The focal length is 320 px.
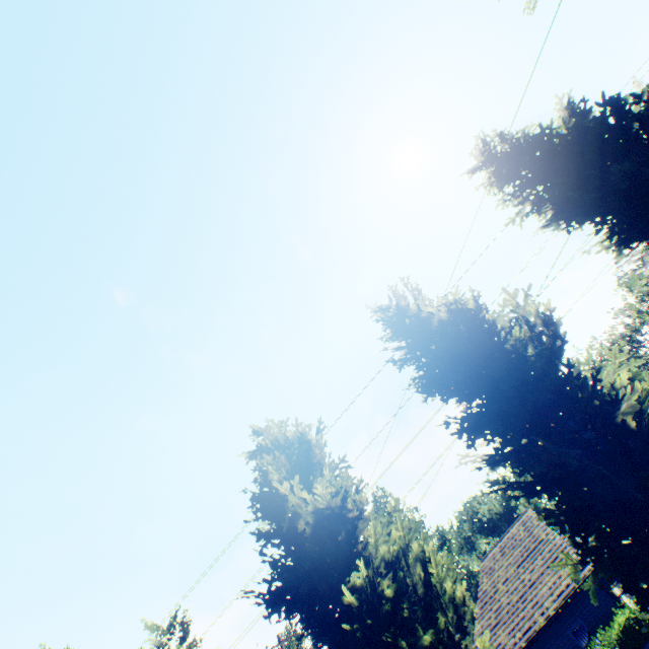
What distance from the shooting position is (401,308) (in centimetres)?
928

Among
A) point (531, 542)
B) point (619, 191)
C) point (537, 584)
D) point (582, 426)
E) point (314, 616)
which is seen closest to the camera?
point (582, 426)

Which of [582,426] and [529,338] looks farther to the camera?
[529,338]

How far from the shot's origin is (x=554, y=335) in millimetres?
6637

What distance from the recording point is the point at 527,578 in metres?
21.4

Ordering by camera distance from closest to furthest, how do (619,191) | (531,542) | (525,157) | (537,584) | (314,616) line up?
(314,616) < (619,191) < (525,157) < (537,584) < (531,542)

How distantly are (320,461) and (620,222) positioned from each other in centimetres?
899

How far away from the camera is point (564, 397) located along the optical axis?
5.71 metres

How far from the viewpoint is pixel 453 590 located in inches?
251

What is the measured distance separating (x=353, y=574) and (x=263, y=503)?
282cm

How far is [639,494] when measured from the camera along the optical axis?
4531mm

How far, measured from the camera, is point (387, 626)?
577 centimetres

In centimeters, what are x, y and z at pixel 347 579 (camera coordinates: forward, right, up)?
(617, 43, -485)

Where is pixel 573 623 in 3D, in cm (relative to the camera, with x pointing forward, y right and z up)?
(1830, 1404, -1684)

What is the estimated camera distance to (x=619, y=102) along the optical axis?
274 inches

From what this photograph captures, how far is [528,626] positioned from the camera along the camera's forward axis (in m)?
19.3

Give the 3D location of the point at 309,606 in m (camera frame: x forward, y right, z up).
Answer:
(6.60, -0.30, -5.74)

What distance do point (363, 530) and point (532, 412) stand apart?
4670 mm

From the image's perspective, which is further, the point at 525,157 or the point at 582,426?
the point at 525,157

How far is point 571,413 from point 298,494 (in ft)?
18.5

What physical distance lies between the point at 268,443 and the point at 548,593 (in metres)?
22.3

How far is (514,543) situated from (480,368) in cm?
2537
